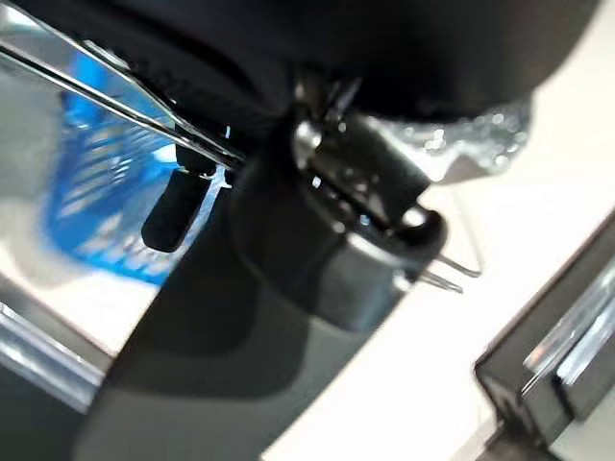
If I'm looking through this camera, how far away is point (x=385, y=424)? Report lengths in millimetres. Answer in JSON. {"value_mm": 793}
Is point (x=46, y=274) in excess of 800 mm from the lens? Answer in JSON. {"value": false}
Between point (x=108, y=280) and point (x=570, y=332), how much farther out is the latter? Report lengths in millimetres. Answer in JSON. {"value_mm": 286}
